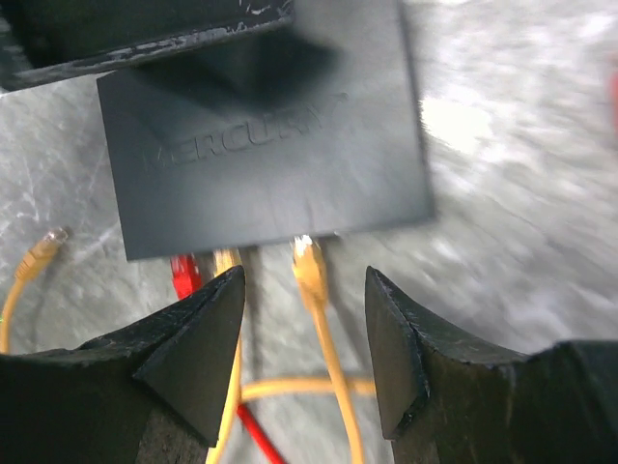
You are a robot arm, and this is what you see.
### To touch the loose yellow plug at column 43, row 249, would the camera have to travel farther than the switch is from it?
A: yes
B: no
A: yes

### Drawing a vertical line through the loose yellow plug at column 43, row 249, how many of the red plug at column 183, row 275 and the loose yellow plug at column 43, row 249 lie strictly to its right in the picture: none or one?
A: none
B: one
B: one

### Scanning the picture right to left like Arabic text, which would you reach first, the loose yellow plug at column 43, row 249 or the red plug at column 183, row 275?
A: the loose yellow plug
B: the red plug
B: the red plug

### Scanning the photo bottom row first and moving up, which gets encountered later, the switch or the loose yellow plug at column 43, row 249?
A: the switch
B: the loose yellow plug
A: the switch

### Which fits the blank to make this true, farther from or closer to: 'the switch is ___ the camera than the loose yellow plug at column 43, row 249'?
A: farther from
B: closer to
B: closer to

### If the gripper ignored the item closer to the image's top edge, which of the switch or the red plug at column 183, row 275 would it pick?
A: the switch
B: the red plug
B: the red plug

